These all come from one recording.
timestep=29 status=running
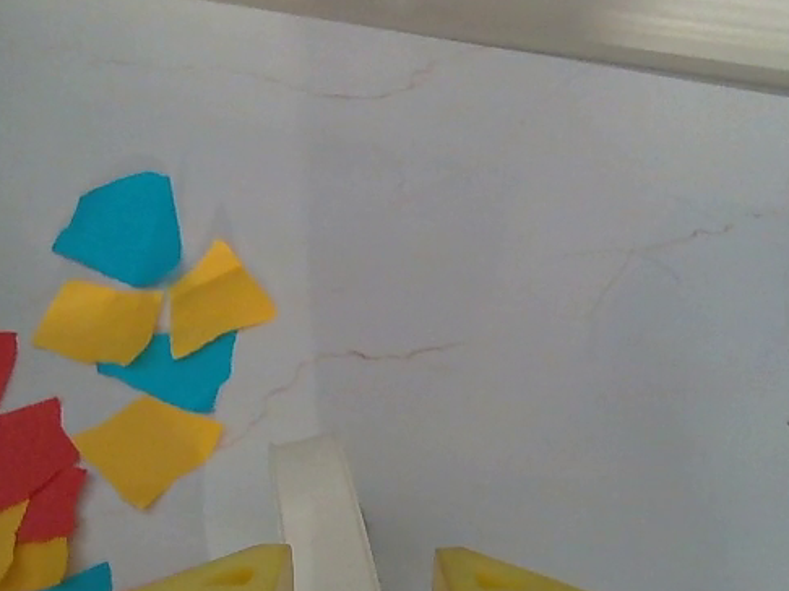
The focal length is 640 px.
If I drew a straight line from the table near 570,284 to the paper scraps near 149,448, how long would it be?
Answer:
~21.1 cm
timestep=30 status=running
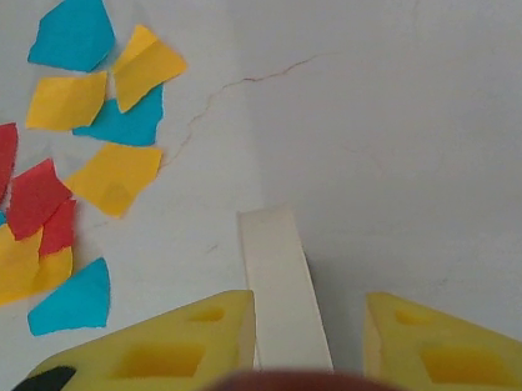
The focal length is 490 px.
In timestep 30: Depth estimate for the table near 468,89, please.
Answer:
~28.5 cm
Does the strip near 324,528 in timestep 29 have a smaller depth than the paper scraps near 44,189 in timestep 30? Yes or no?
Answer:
yes
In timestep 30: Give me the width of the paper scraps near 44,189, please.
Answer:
~3.8 cm
